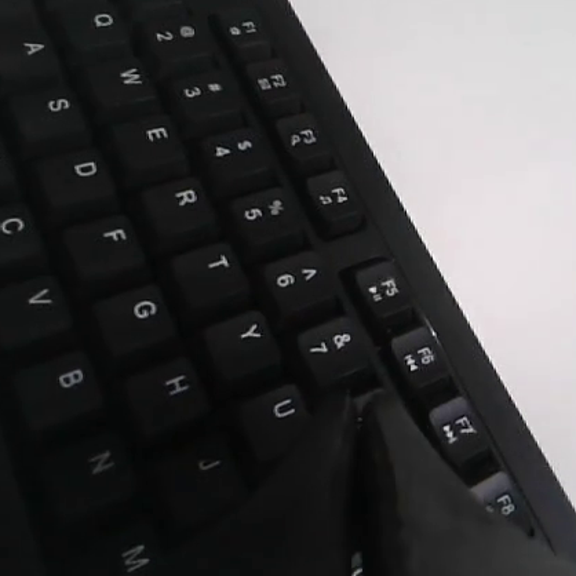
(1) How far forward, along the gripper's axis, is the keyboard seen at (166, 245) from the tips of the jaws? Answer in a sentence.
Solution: The along-axis distance from the fingertips to the keyboard seen at (166, 245) works out to 2.1 inches.
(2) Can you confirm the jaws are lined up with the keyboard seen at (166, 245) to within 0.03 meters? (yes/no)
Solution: no
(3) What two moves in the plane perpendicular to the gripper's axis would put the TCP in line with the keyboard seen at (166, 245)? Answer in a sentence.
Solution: To line the gripper up with the keyboard seen at (166, 245) in its own frame, it should move 1.7 inches to the left and 1.1 inches up.
